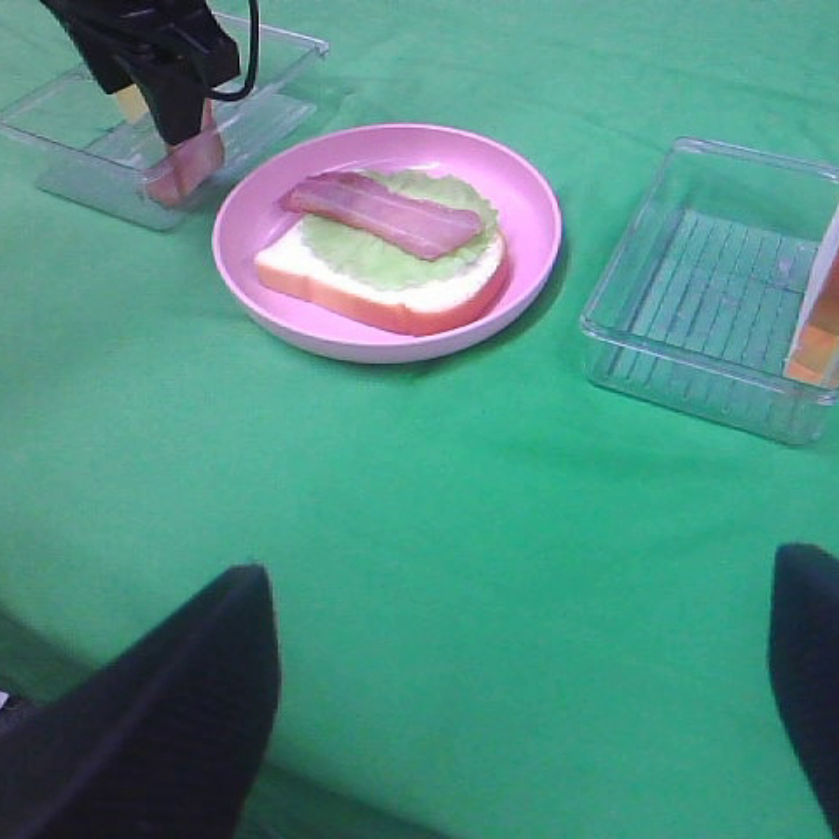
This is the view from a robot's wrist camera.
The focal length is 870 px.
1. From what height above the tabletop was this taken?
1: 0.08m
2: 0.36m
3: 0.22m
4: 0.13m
2
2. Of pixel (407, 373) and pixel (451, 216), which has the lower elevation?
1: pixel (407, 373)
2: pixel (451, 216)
1
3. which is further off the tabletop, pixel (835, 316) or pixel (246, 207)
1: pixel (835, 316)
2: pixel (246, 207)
1
